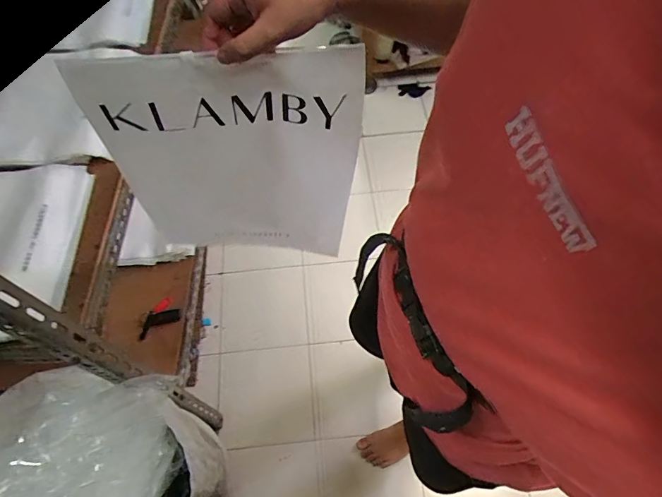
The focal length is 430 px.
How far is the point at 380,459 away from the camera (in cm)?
126.4

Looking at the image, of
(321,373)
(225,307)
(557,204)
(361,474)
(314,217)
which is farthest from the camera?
(225,307)

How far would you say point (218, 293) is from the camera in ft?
5.192

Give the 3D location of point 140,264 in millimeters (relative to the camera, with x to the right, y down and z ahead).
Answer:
(-527, 44, 1188)

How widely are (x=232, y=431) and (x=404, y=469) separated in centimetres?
53.3

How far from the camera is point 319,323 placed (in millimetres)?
1588

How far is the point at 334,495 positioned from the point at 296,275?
0.725 meters

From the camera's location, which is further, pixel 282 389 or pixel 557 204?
pixel 282 389

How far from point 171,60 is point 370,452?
46.63 inches

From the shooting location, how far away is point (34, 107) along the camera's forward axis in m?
0.798

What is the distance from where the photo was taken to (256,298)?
159.4cm

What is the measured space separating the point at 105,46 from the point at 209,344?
97.1cm

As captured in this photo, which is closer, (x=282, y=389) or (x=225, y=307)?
(x=282, y=389)

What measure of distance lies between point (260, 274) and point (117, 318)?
1.975ft

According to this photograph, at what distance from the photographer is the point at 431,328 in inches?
14.60

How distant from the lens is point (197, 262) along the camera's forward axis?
3.849ft

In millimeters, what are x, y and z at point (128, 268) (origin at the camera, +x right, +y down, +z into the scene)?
(-551, 55, 1169)

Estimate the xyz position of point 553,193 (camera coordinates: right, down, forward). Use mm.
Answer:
(108, -27, 209)

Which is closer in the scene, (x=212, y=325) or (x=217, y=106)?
(x=217, y=106)

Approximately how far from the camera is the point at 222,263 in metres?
1.600

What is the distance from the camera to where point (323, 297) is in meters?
1.600

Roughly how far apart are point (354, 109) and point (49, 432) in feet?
2.557

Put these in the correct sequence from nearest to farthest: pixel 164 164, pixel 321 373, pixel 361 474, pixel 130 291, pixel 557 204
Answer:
pixel 557 204, pixel 164 164, pixel 130 291, pixel 361 474, pixel 321 373
